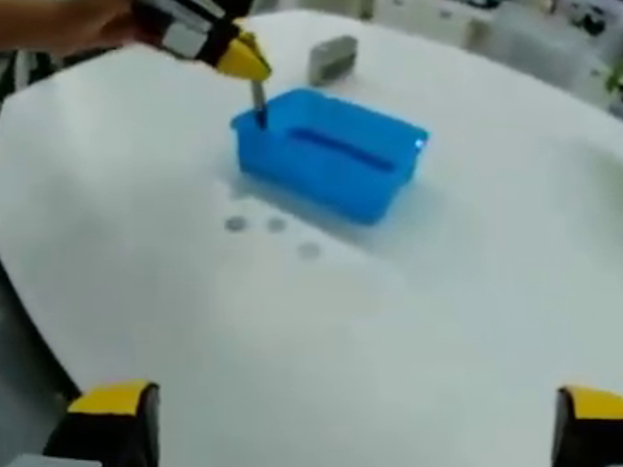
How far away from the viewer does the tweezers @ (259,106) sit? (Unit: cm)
About 31.5 centimetres
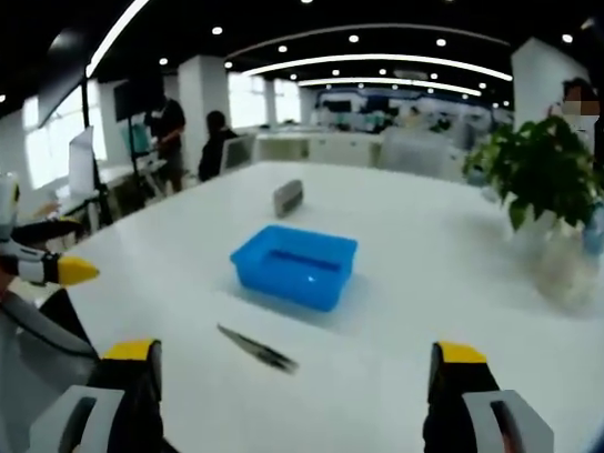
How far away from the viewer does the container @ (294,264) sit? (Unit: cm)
About 40.9 centimetres
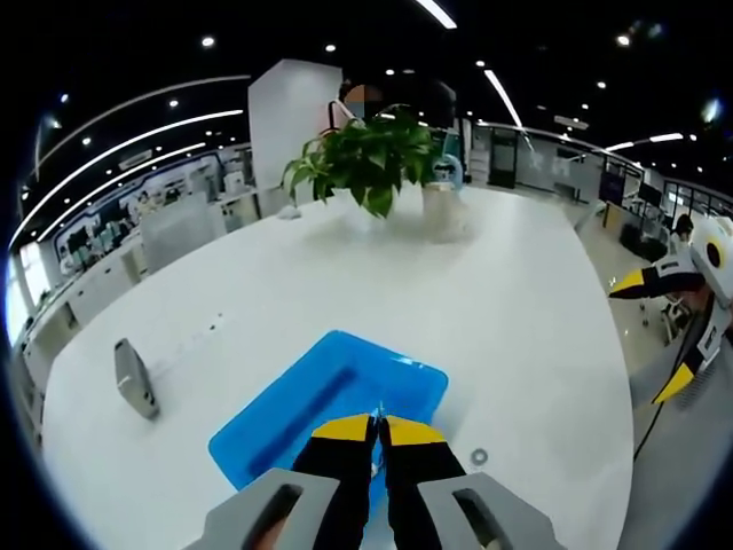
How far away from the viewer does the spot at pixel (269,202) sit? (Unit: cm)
About 279.1 centimetres
